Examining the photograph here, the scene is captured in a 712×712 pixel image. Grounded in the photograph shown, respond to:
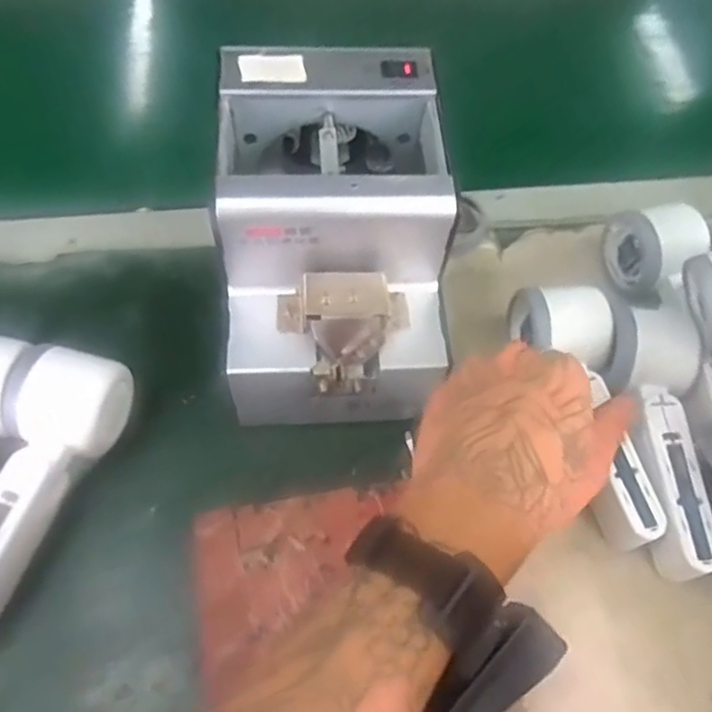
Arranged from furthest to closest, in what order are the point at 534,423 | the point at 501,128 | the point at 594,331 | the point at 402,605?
the point at 501,128, the point at 594,331, the point at 534,423, the point at 402,605

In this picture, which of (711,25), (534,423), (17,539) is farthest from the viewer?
(711,25)

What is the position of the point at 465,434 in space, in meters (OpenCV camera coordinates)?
(0.051, 0.037, 0.319)

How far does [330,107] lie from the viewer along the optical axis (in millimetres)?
388

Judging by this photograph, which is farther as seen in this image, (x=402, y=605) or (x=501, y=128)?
(x=501, y=128)

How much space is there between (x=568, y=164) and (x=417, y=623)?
188.8cm

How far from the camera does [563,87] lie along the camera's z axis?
179.4 centimetres

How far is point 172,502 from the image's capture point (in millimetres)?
400

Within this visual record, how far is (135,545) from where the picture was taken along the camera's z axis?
38.6 centimetres

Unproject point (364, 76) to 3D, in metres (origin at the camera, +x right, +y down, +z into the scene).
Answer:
(0.005, -0.156, 0.383)

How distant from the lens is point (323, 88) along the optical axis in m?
0.38

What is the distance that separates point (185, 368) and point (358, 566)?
21.1 centimetres

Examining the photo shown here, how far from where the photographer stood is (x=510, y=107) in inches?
74.13

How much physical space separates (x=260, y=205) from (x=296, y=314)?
0.209 ft

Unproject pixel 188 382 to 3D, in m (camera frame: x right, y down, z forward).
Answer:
(-0.108, 0.017, 0.442)

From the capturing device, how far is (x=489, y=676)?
29.7 cm

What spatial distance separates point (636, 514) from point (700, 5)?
1.59 m

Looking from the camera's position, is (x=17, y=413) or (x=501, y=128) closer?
(x=17, y=413)

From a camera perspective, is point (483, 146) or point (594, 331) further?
point (483, 146)

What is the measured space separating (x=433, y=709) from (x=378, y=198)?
0.774 feet

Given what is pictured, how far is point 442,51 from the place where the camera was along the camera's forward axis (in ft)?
6.10

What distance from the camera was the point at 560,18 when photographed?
1707 millimetres

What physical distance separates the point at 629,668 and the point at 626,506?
3.43 inches
